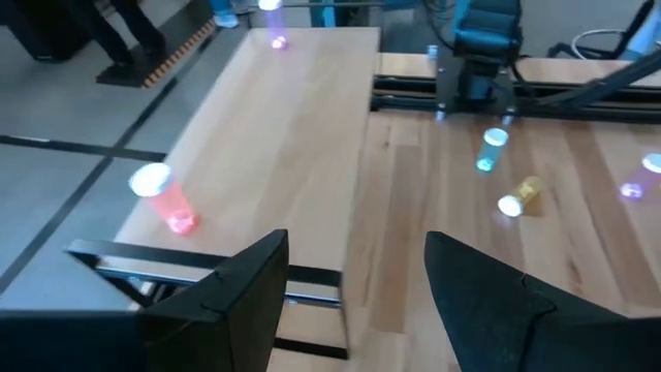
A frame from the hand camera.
(1) Which direction, left or right from the camera's perspective, does the yellow bottle seen at <512, 202> travel if someone pushes it directly toward the pink medicine bottle seen at <155, 186>?
A: right B: left
Solution: B
(2) When the yellow bottle seen at <512, 202> is pulled away from the pink medicine bottle seen at <155, 186>, which side of the yellow bottle seen at <512, 202> goes last, right or left?
A: right B: left
Solution: B
